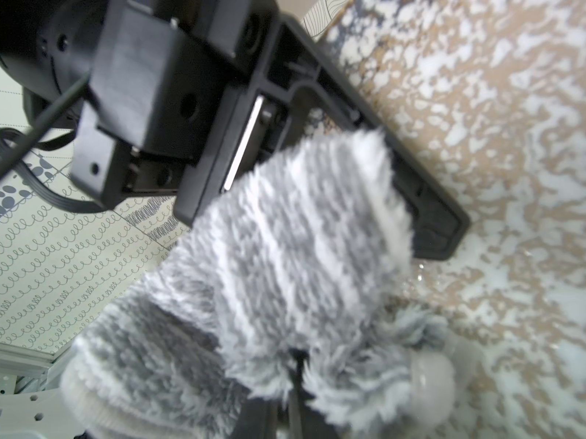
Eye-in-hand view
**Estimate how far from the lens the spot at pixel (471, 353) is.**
0.084m

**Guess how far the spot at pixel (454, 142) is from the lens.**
0.084m

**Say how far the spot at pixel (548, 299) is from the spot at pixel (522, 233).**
0.019m

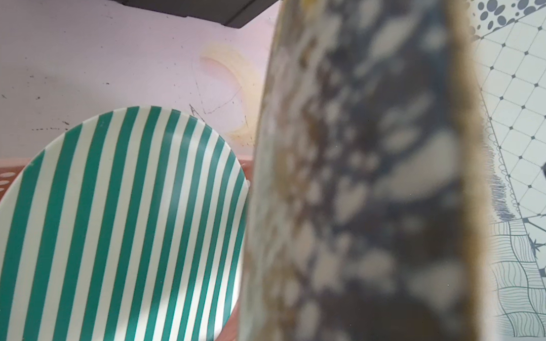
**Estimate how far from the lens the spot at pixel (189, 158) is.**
0.310m

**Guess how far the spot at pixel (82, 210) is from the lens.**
0.241m

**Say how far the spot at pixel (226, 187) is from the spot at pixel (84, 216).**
0.139m

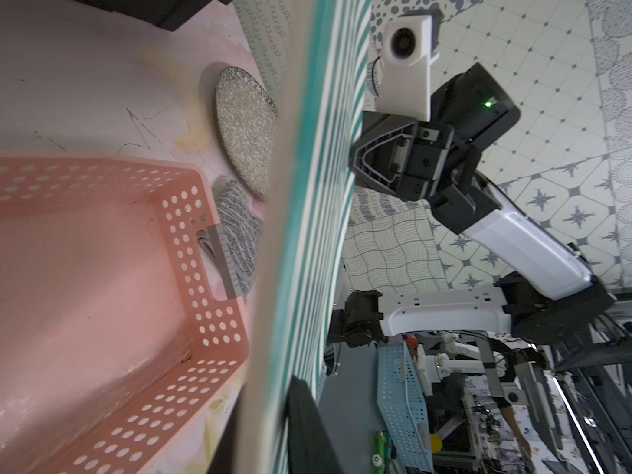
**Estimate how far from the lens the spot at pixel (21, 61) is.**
0.226m

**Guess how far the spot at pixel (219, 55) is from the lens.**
0.532m

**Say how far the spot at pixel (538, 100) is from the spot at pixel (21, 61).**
0.830m

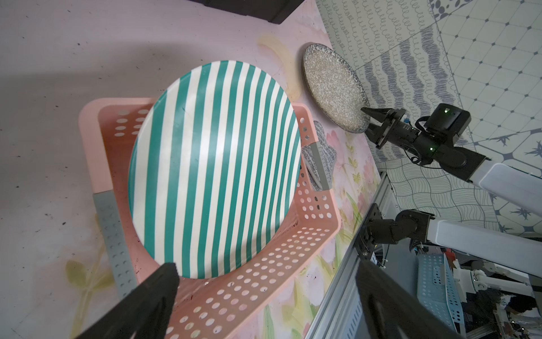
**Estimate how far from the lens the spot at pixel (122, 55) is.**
0.228m

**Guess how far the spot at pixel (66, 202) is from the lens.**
0.176m

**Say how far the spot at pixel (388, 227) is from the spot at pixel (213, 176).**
0.505m

